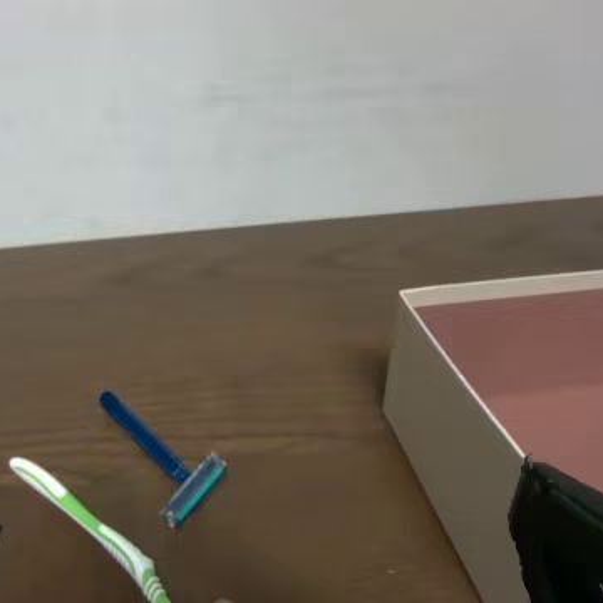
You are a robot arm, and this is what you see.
Prompt: After exchanging the two side halves of this picture, would the left half contain the toothbrush at (x=139, y=566)?
(a) yes
(b) no
Response: b

Prompt: If the camera were rotated 180 degrees about its viewing axis, would the toothbrush at (x=139, y=566) appear to the left of the gripper?
(a) yes
(b) no
Response: b

